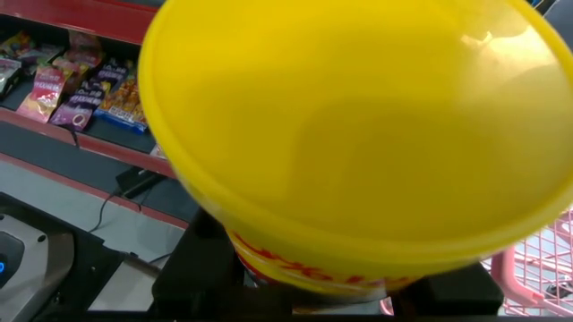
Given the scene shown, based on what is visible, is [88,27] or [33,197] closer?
[88,27]

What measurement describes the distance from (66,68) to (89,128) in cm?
22.4

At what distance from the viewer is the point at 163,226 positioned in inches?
45.10

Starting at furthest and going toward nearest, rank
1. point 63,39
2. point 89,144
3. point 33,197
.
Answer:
1. point 33,197
2. point 63,39
3. point 89,144

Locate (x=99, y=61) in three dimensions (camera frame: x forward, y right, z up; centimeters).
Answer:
(86.5, -55.1, 29.8)

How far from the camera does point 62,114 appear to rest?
0.774 m

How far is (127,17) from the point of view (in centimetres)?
30.8

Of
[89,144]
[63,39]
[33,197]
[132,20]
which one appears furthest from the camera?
[33,197]

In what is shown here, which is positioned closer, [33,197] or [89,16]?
[89,16]

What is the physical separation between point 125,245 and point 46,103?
0.598m

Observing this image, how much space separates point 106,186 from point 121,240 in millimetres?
218

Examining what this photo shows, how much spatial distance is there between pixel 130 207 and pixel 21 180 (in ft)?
1.757

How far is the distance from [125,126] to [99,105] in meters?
0.102

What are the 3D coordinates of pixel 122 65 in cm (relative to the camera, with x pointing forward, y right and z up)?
(84.8, -47.5, 27.9)

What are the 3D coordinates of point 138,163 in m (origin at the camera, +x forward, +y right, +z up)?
(0.745, -0.375, -0.005)

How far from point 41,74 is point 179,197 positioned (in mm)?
573

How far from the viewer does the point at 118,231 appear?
1.152 m

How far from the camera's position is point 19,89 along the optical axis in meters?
0.849

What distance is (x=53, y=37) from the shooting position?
939mm

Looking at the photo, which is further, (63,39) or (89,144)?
(63,39)

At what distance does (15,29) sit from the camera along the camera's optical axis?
3.180ft

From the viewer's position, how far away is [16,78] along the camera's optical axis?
85.2 cm

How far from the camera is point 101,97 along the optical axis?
2.603 ft
